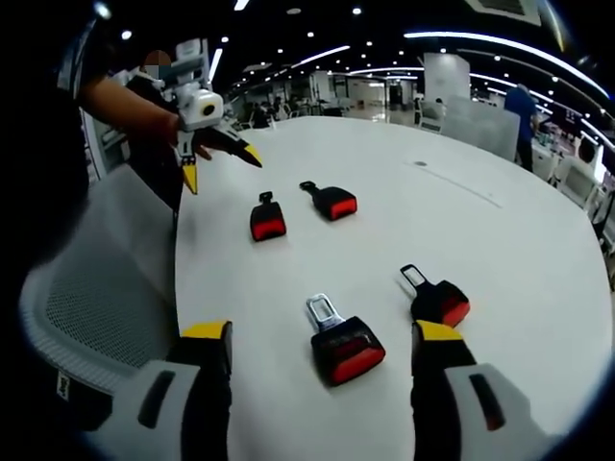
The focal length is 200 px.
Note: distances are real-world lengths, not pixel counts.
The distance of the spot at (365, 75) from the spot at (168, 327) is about 695.9 centimetres.
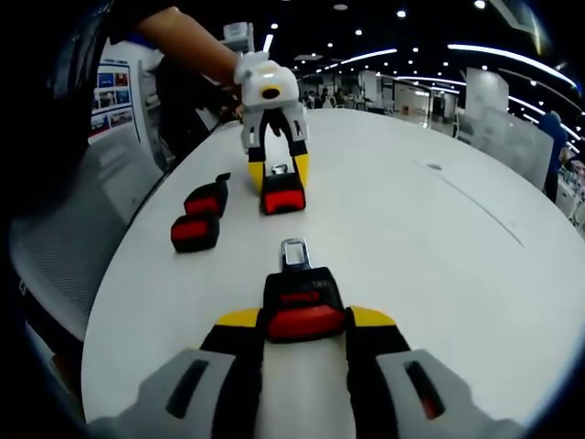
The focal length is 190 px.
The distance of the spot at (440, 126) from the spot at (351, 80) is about 299.5 centimetres.
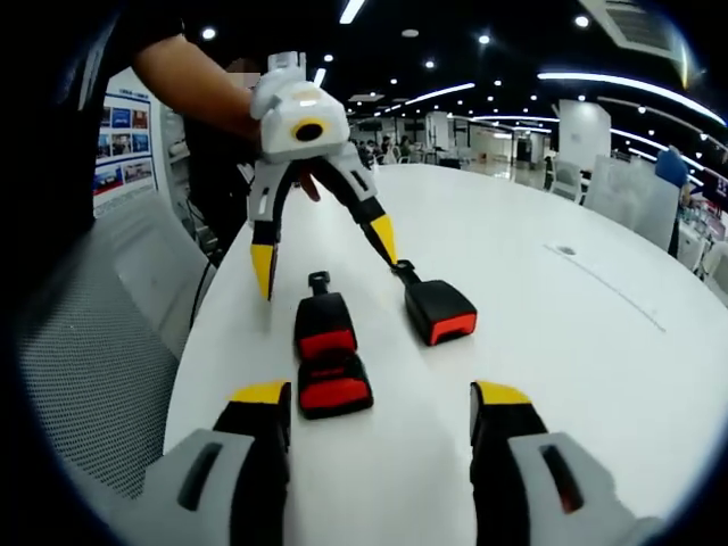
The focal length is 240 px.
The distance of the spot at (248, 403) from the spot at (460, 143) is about 659.0 centimetres.
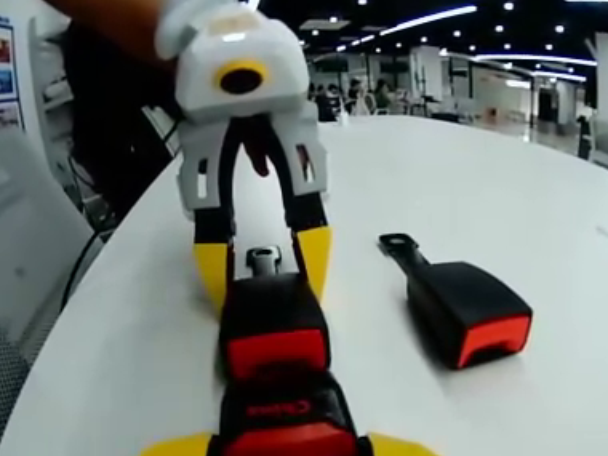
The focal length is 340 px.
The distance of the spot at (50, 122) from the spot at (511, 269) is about 256.5 centimetres.
